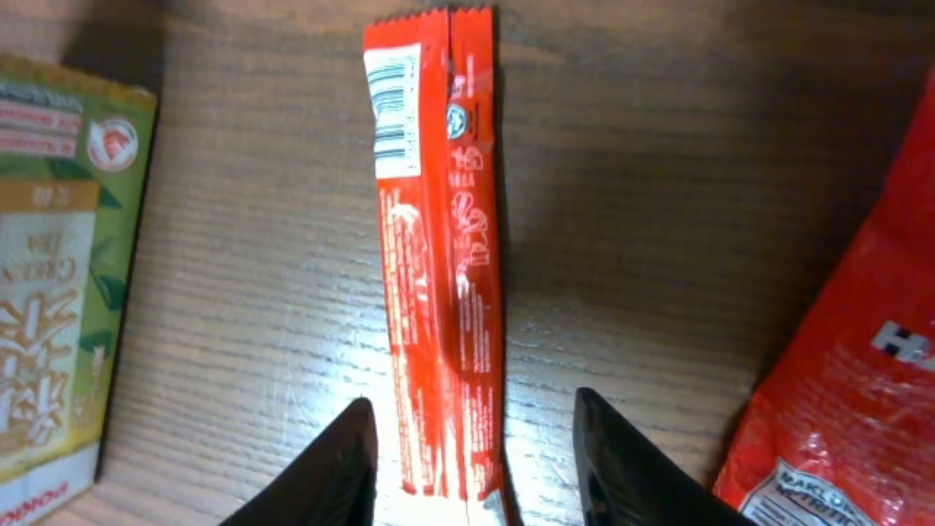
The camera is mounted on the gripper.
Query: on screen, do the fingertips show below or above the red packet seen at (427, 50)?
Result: below
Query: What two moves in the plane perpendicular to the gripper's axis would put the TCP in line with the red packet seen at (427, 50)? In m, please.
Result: left by 0.009, up by 0.070
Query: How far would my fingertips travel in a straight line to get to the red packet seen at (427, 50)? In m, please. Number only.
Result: 0.089
